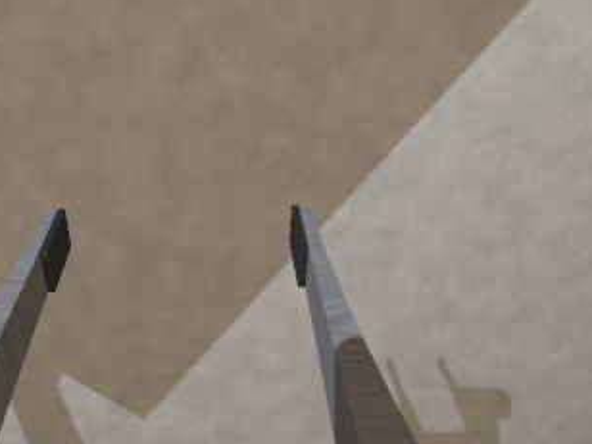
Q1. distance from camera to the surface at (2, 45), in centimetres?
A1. 83.8 centimetres.

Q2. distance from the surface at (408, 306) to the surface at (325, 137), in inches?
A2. 16.1 inches.

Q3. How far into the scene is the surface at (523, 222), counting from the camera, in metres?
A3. 1.161 metres.

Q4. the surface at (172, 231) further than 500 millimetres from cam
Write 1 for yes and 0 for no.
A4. 1

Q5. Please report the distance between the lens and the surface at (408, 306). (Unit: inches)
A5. 47.4 inches.

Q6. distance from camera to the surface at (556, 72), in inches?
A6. 40.6 inches.

